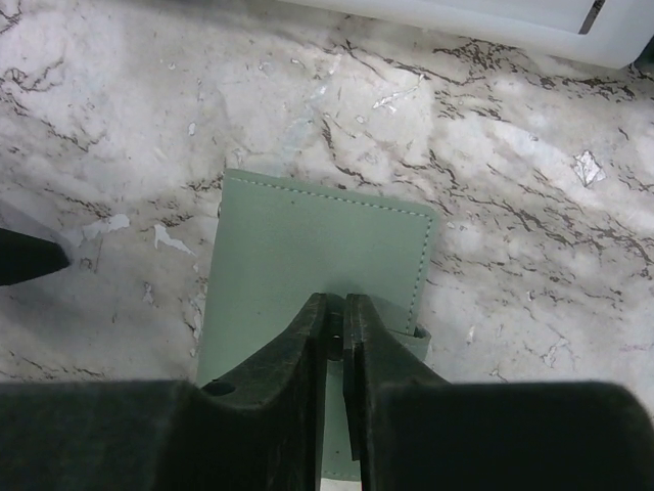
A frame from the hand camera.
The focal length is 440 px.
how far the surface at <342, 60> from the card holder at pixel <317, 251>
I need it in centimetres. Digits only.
6.7
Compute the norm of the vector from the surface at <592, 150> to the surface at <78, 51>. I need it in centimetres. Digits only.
19.3
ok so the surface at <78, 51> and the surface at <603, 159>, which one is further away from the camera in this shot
surface at <78, 51>
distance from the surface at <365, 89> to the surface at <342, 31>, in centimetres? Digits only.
2.1
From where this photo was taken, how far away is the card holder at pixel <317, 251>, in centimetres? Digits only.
15.2
